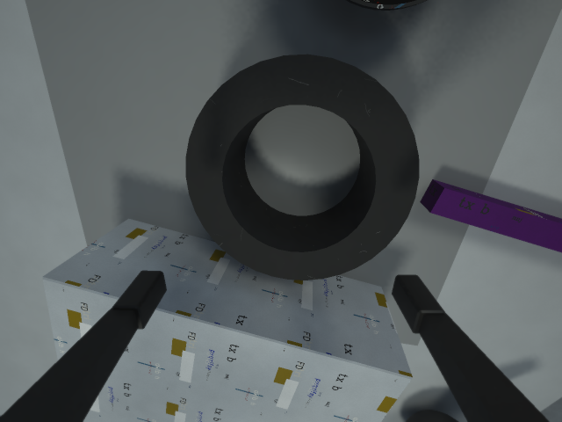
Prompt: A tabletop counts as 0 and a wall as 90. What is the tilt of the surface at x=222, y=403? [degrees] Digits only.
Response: 0

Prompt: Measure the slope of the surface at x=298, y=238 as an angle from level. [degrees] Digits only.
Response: 90

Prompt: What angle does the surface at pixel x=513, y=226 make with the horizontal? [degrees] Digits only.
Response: 0

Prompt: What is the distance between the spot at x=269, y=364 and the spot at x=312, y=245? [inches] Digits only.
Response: 3

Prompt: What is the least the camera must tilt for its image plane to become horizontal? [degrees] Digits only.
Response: 25

